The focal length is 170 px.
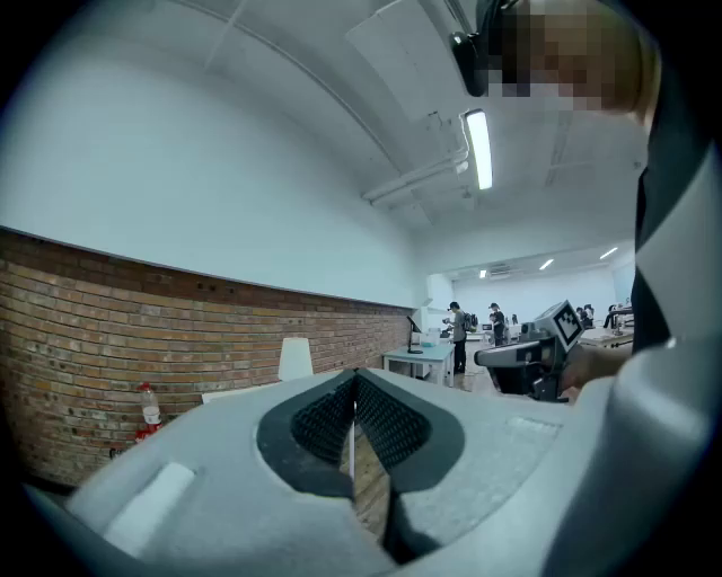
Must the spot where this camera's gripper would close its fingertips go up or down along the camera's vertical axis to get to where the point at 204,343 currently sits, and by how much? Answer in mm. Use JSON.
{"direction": "down", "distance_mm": 268}

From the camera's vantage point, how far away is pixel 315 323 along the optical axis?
142.5cm

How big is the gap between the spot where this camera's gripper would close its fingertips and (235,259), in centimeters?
104.5

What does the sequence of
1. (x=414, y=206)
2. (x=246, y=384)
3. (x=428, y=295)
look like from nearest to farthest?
(x=246, y=384) < (x=414, y=206) < (x=428, y=295)

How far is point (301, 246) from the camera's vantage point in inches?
48.98

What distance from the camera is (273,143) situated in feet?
3.448

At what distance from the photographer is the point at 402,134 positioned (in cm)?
154.1

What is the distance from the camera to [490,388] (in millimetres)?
2217

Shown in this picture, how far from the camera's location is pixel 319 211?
143.6 centimetres

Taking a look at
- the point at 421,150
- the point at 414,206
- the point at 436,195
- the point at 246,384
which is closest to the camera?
the point at 246,384

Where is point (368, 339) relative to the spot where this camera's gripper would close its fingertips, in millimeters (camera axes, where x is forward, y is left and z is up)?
(1920, -104, -596)

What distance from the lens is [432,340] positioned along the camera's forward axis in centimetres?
278.7

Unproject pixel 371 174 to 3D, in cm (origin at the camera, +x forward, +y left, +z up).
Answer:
(212.5, -17.6, 158.6)

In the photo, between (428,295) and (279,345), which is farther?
(428,295)

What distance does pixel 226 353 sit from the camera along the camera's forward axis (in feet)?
2.739

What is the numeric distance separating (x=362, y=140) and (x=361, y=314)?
2.060 metres

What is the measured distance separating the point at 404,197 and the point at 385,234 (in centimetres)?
78.8

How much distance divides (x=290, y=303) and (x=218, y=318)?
0.527 m

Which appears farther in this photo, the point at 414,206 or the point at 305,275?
the point at 414,206

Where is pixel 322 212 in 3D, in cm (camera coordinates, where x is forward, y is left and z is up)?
(145.4, 33.6, 67.9)

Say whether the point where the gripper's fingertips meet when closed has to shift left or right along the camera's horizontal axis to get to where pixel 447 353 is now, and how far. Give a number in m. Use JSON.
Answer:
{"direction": "right", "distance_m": 1.167}

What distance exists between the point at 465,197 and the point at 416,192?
76.3 centimetres

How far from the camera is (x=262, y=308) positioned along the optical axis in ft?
3.525

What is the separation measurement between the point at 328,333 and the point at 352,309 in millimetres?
422

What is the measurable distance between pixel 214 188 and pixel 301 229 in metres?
0.667

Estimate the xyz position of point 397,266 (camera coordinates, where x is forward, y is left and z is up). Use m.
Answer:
(2.677, -0.617, 0.330)
